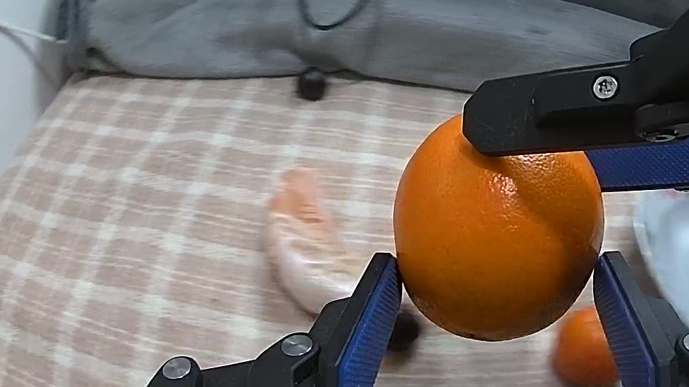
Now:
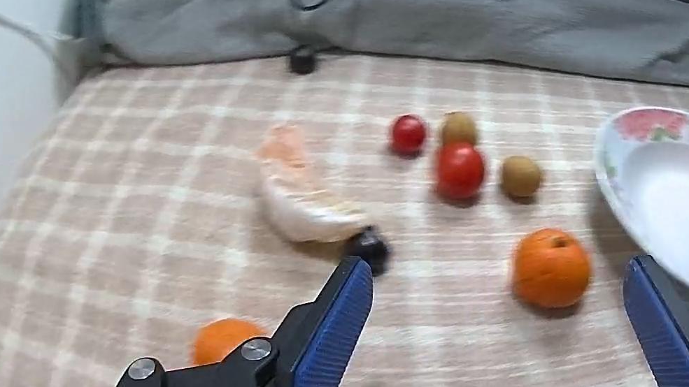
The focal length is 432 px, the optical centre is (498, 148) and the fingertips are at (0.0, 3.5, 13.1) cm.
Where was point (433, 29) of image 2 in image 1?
[457, 59]
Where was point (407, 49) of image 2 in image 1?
[426, 78]
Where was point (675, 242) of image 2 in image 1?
out of view
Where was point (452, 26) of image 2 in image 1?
[478, 57]
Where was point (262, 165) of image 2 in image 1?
[274, 219]
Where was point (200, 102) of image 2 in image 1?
[196, 127]
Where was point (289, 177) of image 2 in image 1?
[304, 236]
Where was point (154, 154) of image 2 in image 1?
[146, 189]
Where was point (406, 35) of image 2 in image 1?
[427, 63]
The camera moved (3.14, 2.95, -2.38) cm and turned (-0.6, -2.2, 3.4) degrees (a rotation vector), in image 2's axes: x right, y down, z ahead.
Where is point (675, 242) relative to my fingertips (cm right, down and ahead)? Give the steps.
Same point in image 1: out of view, so can't triangulate
Depth by eye ≈ 24.9 cm
Right of the camera ≈ 11.0 cm
Down from the camera ≈ 5.8 cm
Offset = (right, down, depth) - fingertips = (11.0, 5.8, 24.9) - (0.0, 3.5, 13.1) = (11.0, 2.3, 11.8) cm
Between the fingers? no
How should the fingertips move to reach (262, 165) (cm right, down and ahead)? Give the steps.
Same point in image 1: (274, 219)
Lens distortion: too large to triangulate
Depth by eye ≈ 21.0 cm
Right of the camera ≈ -12.9 cm
Down from the camera ≈ 0.9 cm
Offset = (right, down, depth) - fingertips = (-12.9, 0.9, 21.0) - (0.0, 3.5, 13.1) = (-12.9, -2.6, 7.9) cm
Between the fingers? no
